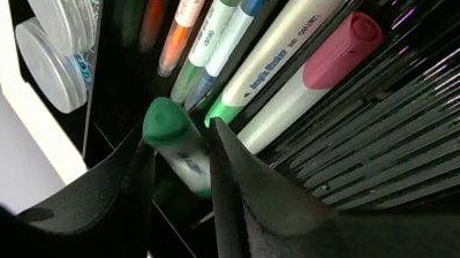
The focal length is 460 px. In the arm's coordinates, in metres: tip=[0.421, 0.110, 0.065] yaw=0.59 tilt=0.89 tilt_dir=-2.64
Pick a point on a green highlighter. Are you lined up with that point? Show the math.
Green highlighter: at (171, 133)
Where the gripper would land if lowered vertically: (266, 64)
Gap right in the image: about 0.013 m (as if seen from straight overhead; perspective puts the point's pixel left of the landing spot)
Gap up in the image: about 0.017 m (as if seen from straight overhead; perspective puts the point's pixel below the landing spot)
Image right, in the arm's axes = (cos(yaw), sin(yaw)) = (cos(0.59), sin(0.59)) = (0.831, 0.556)
Image up, in the arm's axes = (-sin(yaw), cos(yaw)) = (-0.556, 0.831)
Move = gap right * image right + gap up * image up = 0.013 * (0.831, 0.556) + 0.017 * (-0.556, 0.831) = (0.001, 0.021) m
New position = tip + move = (0.421, 0.110) + (0.001, 0.021) = (0.422, 0.131) m
Distance to move = sqrt(0.001^2 + 0.021^2) = 0.021 m
Lined up (within 0.02 m)? 0.021 >= 0.02, so no
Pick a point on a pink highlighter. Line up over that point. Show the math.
Pink highlighter: at (357, 35)
Where the gripper would land if lowered vertically: (266, 64)
Gap right in the image: about 0.028 m
Gap up in the image: about 0.032 m
Image right, in the arm's axes = (cos(yaw), sin(yaw)) = (cos(0.59), sin(0.59)) = (0.831, 0.556)
Image up, in the arm's axes = (-sin(yaw), cos(yaw)) = (-0.556, 0.831)
Move = gap right * image right + gap up * image up = 0.028 * (0.831, 0.556) + 0.032 * (-0.556, 0.831) = (0.005, 0.042) m
New position = tip + move = (0.421, 0.110) + (0.005, 0.042) = (0.426, 0.152) m
Distance to move = sqrt(0.005^2 + 0.042^2) = 0.042 m
Already lined up (within 0.02 m)? 0.042 >= 0.02, so no
